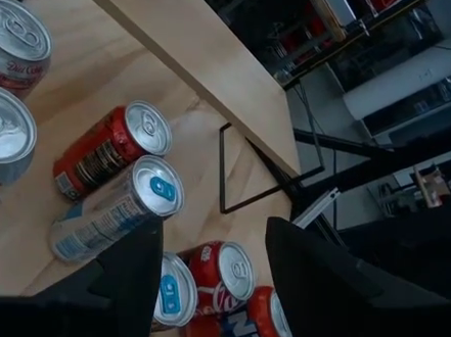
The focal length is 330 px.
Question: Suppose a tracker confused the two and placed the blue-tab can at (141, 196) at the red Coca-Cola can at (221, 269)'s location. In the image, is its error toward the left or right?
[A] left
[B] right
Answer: B

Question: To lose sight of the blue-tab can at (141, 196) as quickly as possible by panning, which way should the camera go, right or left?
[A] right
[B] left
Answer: A

